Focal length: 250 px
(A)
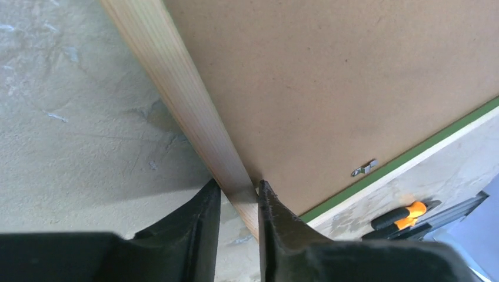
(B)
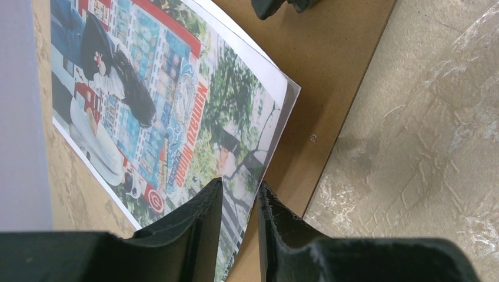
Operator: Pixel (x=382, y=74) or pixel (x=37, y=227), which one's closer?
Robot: Pixel (x=382, y=74) sits closer.
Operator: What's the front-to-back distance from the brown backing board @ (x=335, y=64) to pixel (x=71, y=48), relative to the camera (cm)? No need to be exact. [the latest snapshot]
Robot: 18 cm behind.
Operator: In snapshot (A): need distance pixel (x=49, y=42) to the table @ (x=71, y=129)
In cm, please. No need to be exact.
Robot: About 3 cm apart.
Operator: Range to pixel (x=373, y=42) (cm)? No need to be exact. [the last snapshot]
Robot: I'd say 13 cm.
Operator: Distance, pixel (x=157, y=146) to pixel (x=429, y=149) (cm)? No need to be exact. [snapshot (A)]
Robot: About 23 cm apart.
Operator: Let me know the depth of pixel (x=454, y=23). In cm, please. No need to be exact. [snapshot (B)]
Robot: Depth: 11 cm.
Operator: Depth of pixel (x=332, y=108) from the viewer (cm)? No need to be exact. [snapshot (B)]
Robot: Around 15 cm.
